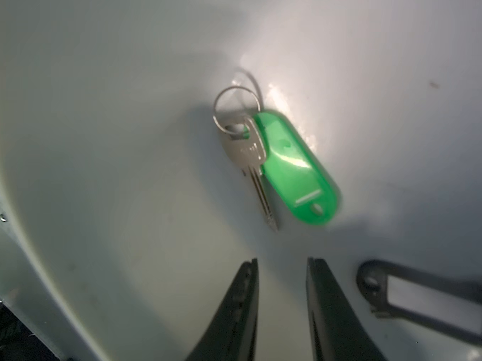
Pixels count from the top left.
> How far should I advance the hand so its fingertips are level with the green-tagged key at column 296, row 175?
0.020 m
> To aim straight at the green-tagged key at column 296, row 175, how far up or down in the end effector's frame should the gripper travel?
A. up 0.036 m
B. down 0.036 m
A
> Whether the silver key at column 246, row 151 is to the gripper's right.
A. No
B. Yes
A
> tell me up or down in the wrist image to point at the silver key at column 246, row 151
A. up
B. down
A
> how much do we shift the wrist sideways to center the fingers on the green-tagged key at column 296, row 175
right 0.003 m
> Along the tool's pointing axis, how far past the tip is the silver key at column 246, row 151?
0.027 m
